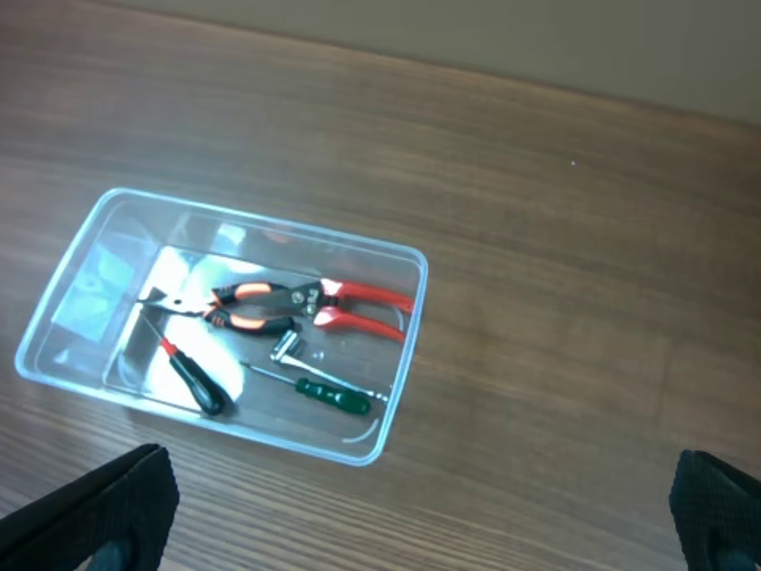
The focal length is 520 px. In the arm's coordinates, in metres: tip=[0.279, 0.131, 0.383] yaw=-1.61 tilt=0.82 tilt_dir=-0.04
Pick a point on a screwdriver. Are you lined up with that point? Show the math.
Screwdriver: pixel (344, 398)
Going straight down, the gripper lands at: (422, 493)
Offset right in the image ≈ -0.073 m
Offset up in the image ≈ 0.081 m
Image right, in the arm's axes = (cos(yaw), sin(yaw)) = (cos(-1.61), sin(-1.61)) = (-0.039, -0.999)
Image up, in the arm's axes = (-sin(yaw), cos(yaw)) = (0.999, -0.039)
Move = offset right × image right + offset up × image up = -0.073 × (-0.039, -0.999) + 0.081 × (0.999, -0.039) = (0.084, 0.070) m
Target = tip + move = (0.279, 0.131) + (0.084, 0.070) = (0.363, 0.201) m
Distance to move = √(0.084² + 0.070²) = 0.109 m
Lined up (within 0.02 m)? 0.109 ≥ 0.02, so no
